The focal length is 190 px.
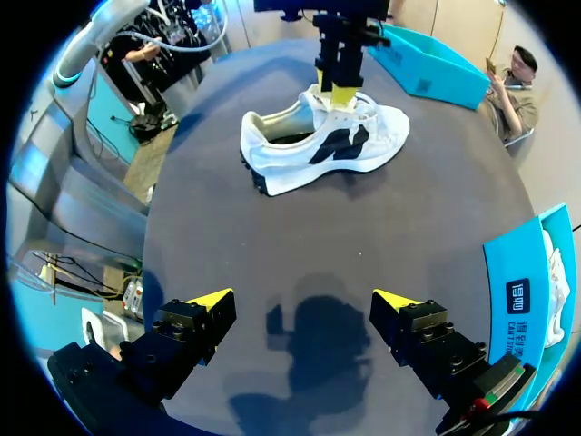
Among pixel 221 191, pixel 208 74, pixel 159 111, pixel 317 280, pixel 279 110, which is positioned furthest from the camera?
pixel 159 111

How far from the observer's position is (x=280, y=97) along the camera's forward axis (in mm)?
388

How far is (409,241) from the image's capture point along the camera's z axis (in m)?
0.249

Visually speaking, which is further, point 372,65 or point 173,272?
point 372,65

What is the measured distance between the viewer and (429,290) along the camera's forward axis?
22.2 cm

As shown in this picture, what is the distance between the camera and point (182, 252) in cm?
27.6

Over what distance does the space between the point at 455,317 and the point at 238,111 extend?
0.603 m

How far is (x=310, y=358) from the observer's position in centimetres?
20.9

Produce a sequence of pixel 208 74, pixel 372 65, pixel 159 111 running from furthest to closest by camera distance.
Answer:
pixel 159 111, pixel 208 74, pixel 372 65

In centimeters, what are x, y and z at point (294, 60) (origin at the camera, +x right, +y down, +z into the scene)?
(-3.0, -55.3, 47.3)

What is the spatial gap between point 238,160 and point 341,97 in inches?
8.77

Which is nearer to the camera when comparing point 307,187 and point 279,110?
point 307,187

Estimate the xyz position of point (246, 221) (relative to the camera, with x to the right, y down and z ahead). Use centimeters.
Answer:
(-8.7, -0.4, 28.4)

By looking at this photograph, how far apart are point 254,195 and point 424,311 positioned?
27.9 centimetres

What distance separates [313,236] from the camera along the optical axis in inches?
10.47

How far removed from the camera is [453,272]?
224 mm

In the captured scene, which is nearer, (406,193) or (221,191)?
(406,193)

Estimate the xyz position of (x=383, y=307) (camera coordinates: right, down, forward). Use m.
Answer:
(0.043, 0.045, 0.090)

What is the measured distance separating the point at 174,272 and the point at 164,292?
46 mm

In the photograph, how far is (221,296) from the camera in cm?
9.4

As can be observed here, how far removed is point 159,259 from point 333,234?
0.312 metres

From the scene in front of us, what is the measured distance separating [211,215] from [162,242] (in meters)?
0.123

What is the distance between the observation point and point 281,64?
1.529 feet
